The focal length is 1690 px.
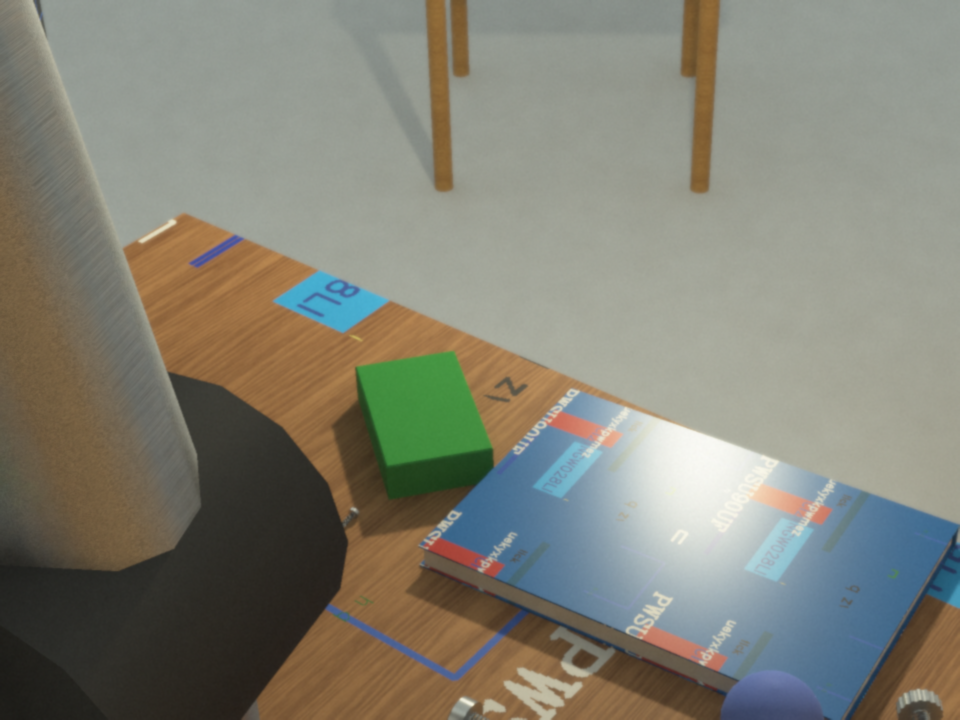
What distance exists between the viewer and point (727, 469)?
2.791 feet

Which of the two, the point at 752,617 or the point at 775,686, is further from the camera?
the point at 752,617

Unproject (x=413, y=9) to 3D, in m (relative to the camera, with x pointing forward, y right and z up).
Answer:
(3.048, -0.120, 0.633)

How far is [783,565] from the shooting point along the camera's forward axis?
2.600ft

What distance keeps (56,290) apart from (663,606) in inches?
15.60

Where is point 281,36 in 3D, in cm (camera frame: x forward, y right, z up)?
(297.1, -34.9, 56.9)

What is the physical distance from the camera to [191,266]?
1044 millimetres

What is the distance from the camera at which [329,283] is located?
102.4 cm

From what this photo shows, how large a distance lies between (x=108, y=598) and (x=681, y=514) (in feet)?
1.30

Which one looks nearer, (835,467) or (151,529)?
(151,529)

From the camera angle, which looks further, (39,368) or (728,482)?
(728,482)

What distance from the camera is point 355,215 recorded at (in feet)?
8.09

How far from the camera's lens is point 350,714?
74.2 cm

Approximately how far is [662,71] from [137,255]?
74.16 inches

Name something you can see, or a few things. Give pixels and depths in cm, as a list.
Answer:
- book (694, 552): 80.2 cm

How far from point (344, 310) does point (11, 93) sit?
1.864 ft

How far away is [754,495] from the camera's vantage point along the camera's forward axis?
834 millimetres

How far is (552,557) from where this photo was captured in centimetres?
80.1
